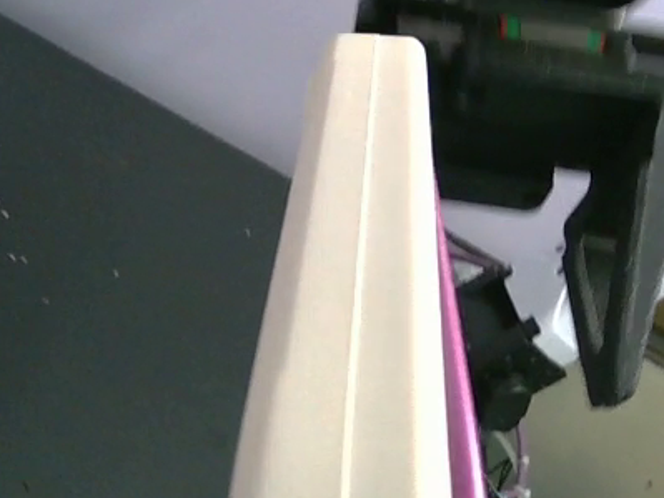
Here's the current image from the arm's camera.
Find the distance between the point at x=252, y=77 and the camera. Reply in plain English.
68.6 cm from the camera.
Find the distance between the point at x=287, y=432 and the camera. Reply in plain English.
5.8 cm from the camera.
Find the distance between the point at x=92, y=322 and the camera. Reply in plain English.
43.3 cm from the camera.
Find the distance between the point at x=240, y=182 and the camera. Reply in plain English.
62.7 cm from the camera.
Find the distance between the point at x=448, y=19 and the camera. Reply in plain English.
17.8 cm from the camera.
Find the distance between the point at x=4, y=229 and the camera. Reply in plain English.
44.6 cm from the camera.
